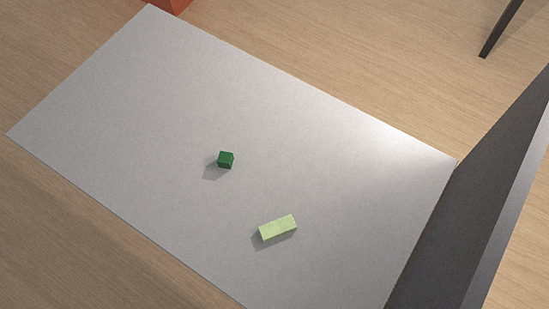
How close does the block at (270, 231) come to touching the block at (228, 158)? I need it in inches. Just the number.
7
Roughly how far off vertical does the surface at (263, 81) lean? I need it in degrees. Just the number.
90
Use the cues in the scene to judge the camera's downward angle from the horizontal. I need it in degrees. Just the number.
63
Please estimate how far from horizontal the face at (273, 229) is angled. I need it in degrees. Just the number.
0
